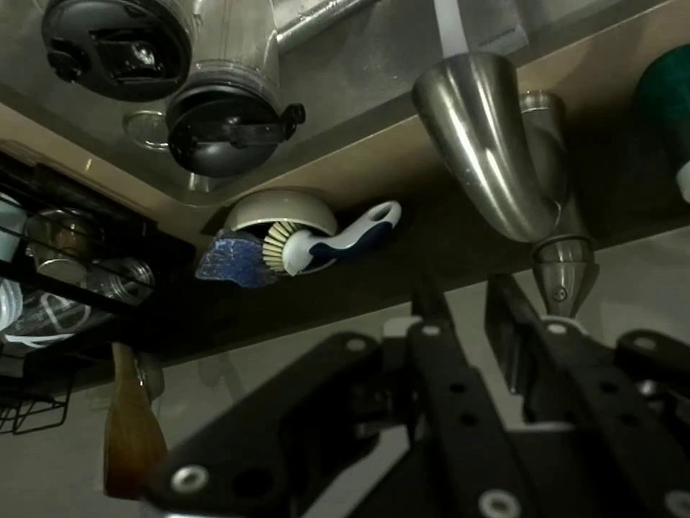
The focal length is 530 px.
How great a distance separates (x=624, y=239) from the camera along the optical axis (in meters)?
0.47

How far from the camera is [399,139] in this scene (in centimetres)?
49.9

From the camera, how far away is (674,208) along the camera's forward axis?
44.9 centimetres

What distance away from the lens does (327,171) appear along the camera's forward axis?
1.777 feet

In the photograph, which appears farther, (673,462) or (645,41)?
(645,41)

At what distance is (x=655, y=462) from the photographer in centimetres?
7.4

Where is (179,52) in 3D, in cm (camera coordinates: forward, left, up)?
(39.4, 12.1, 15.1)

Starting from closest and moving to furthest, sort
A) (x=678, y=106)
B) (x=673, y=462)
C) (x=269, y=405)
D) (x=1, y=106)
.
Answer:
1. (x=673, y=462)
2. (x=269, y=405)
3. (x=678, y=106)
4. (x=1, y=106)

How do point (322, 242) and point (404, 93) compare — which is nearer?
point (404, 93)

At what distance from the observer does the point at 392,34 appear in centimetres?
52.7

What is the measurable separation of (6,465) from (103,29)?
2.955 feet

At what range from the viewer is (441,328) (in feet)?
0.42

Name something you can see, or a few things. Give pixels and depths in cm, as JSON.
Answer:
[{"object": "sink", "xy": [361, 72], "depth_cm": 53.2}, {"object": "tap lever", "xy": [564, 270], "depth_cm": 38.2}]

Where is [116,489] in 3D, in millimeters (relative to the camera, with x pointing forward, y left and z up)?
(475, 201, -203)

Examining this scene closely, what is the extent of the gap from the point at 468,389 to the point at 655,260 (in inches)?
17.38

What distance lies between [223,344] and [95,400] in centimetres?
31.0

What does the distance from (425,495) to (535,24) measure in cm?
44.6

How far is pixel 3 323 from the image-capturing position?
0.53 meters
